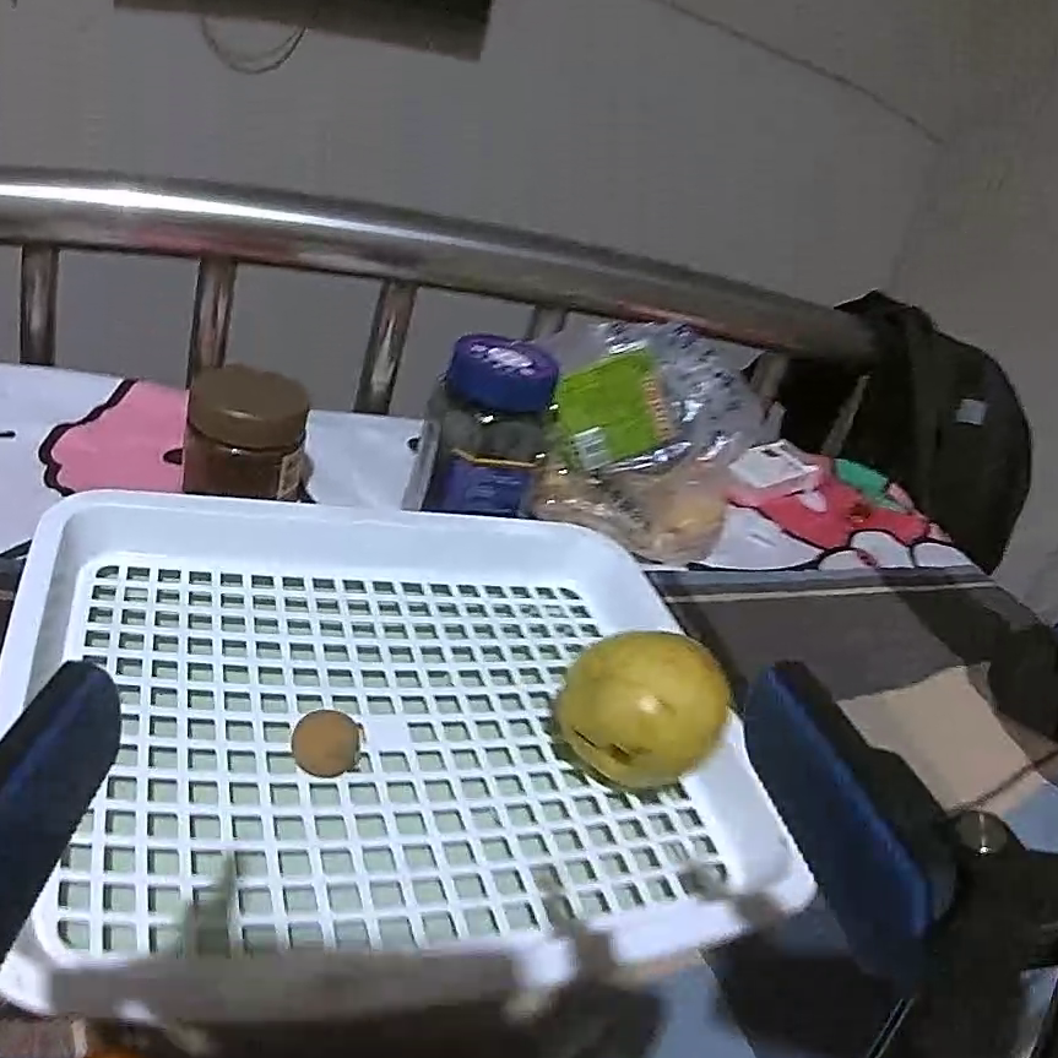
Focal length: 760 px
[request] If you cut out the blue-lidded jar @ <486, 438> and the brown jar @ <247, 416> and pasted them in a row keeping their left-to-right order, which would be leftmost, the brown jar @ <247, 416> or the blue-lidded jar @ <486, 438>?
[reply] the brown jar
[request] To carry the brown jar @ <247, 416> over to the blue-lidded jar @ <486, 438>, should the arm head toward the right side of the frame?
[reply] yes
